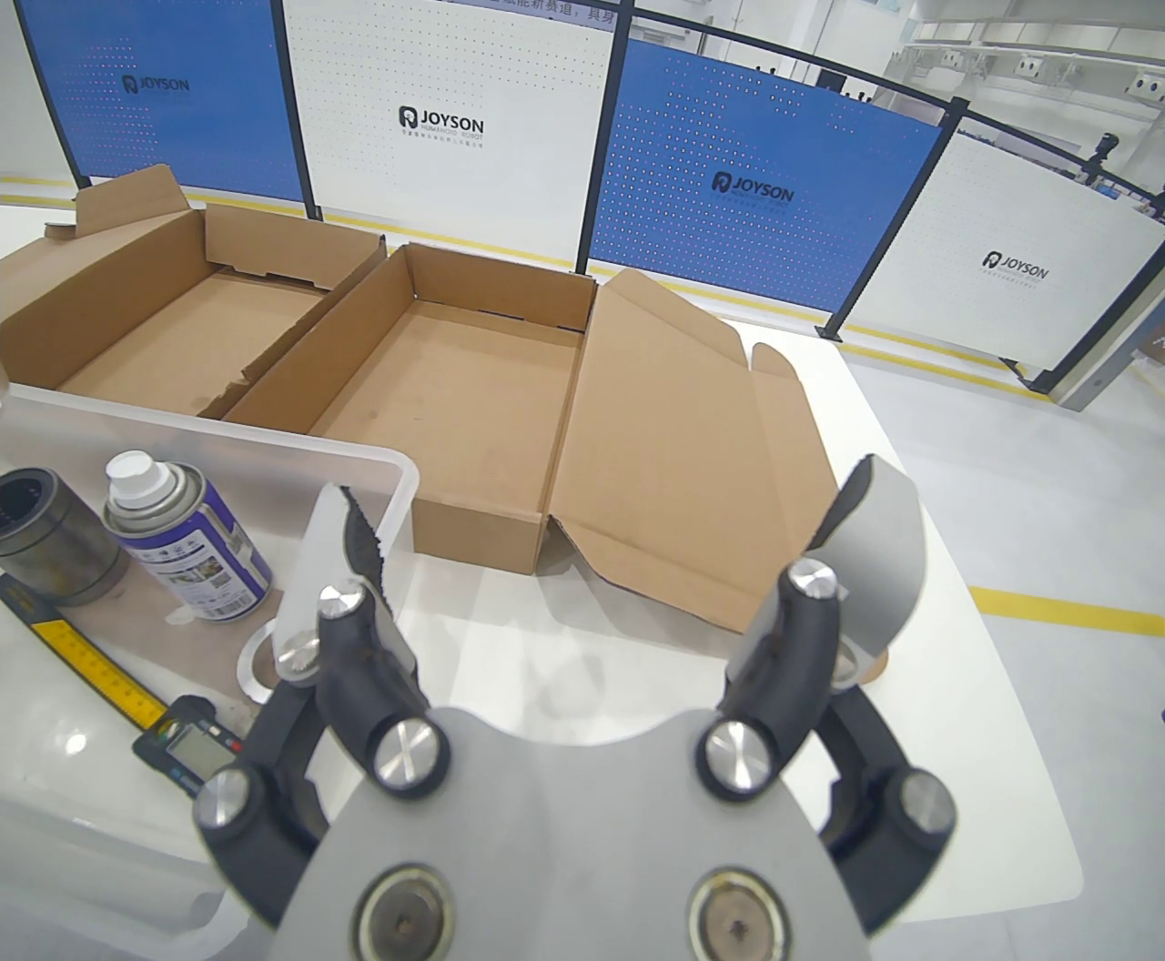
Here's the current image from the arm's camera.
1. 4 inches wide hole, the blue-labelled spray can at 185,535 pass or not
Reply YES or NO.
YES
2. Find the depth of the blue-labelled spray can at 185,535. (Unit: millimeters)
189
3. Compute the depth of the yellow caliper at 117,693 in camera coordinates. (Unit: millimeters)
202
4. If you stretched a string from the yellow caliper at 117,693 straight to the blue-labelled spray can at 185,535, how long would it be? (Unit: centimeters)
10.4
